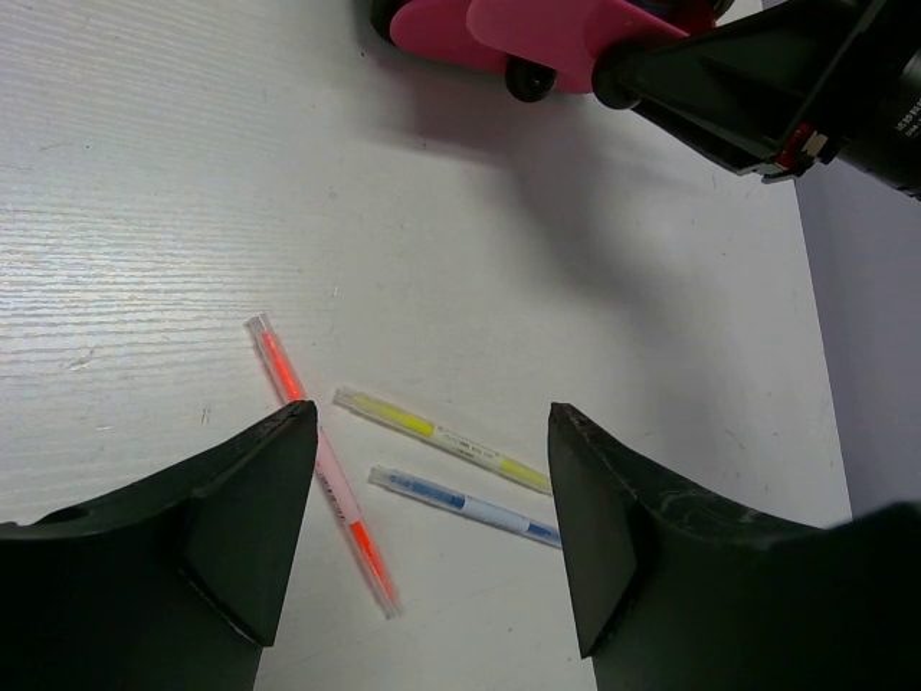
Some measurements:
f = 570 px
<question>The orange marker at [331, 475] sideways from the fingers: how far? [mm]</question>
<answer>48 to the left</answer>
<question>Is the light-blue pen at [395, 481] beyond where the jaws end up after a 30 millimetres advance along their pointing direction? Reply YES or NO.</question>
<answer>YES.</answer>
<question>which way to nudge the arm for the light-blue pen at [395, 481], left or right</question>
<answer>left</answer>
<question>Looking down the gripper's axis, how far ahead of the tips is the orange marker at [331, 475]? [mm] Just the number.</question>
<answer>36</answer>
